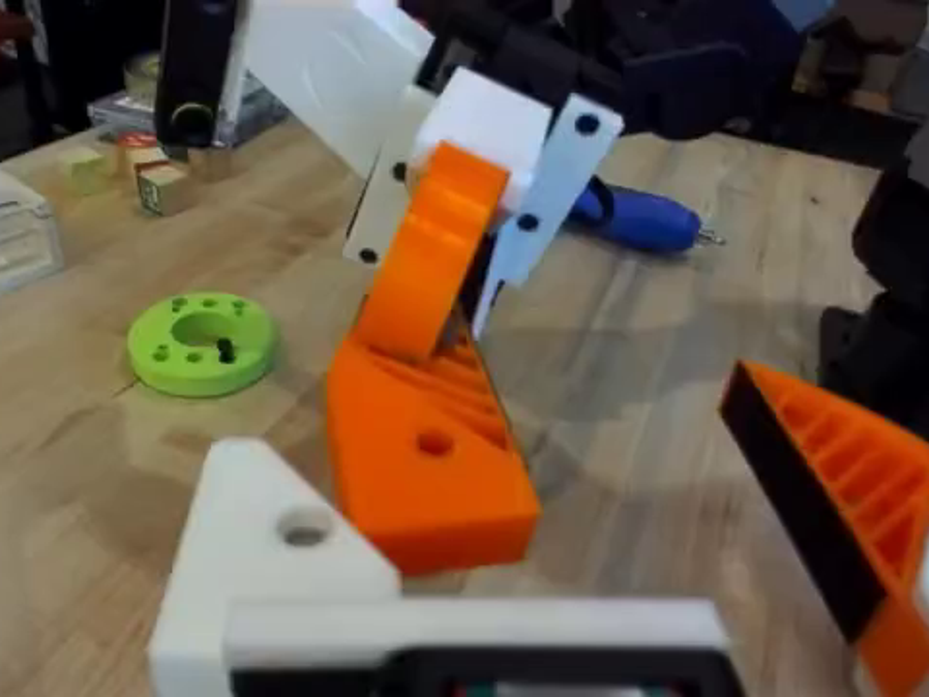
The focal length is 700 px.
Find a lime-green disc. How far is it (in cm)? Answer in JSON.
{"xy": [204, 332], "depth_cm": 45.6}
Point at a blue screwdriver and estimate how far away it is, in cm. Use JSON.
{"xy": [629, 215], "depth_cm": 58.3}
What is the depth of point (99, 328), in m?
0.461
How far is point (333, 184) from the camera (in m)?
0.663
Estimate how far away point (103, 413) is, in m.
0.398
